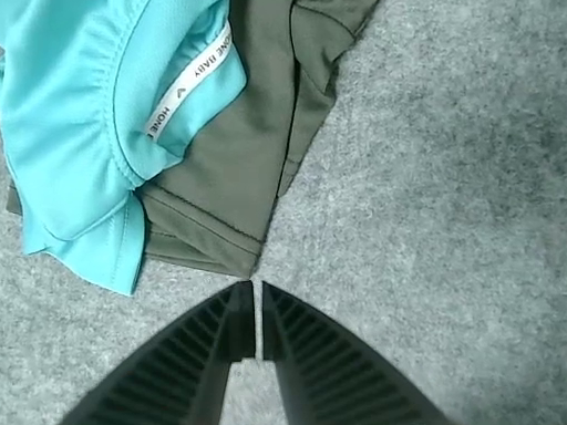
Q: How far does the teal shirt @ [86, 87] sit from the olive shirt @ [296, 87] in cm?
A: about 9.3 cm
Q: Is the teal shirt @ [86, 87] more distant from the camera than 17 cm? Reply YES or NO.
A: YES
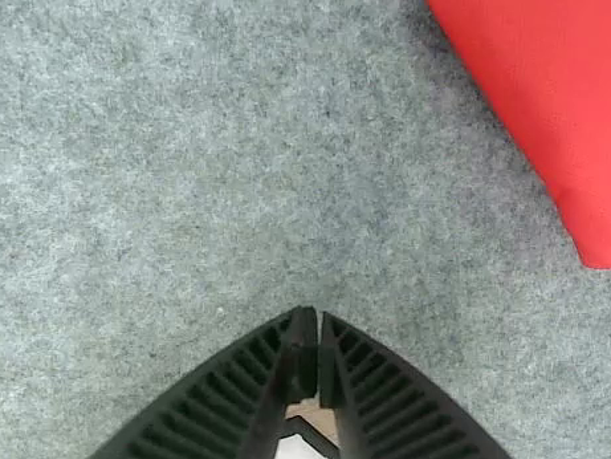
Q: How far does point [497, 315] sit from the folded red shirt @ [610, 69] in cm?
A: about 10.3 cm
Q: Is the folded red shirt @ [610, 69] more distant from the camera than 8 cm? Reply YES or NO.
A: YES
